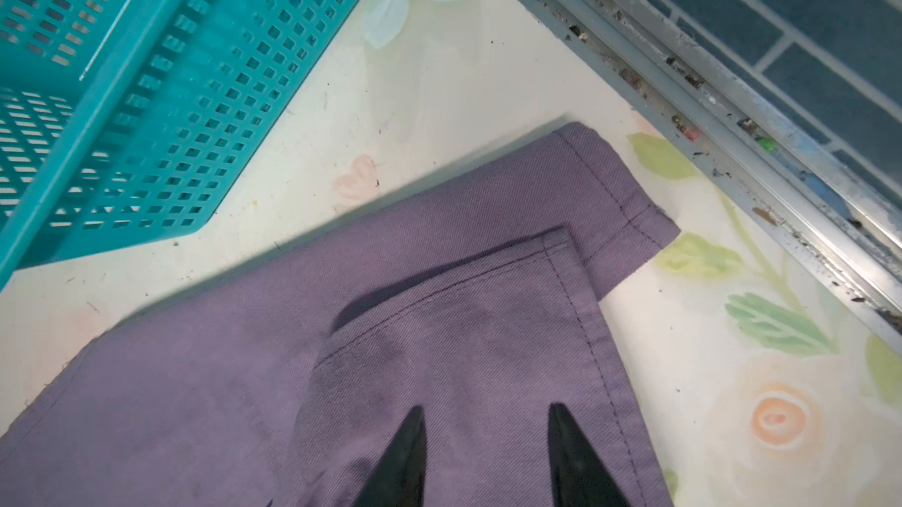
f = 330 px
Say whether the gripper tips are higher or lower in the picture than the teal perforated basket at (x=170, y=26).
lower

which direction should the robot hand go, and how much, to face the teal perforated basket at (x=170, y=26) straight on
left by 14.3 cm and up by 9.5 cm

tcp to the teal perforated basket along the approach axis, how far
11.2 cm

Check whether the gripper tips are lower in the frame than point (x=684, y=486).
no

